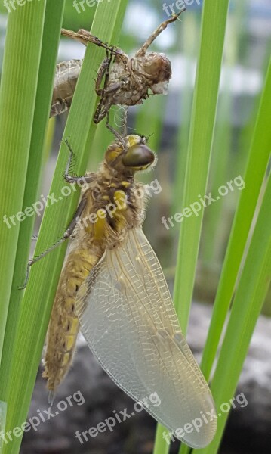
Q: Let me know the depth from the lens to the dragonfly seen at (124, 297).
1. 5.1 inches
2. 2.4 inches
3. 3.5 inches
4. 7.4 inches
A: 1
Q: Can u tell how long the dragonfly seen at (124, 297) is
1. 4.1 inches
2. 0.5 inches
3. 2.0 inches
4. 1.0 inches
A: 3
